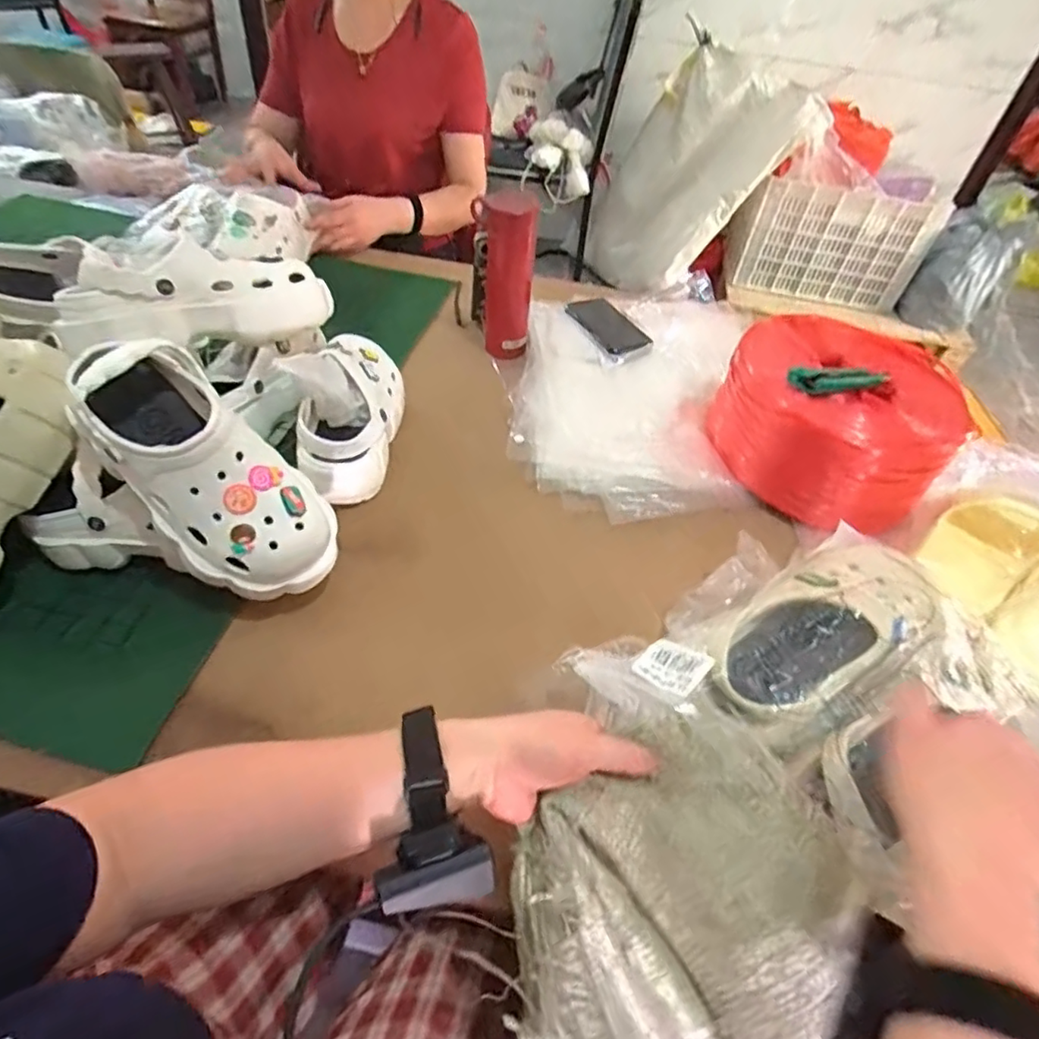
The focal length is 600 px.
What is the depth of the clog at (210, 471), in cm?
53.6
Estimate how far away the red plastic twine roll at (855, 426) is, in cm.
75.5
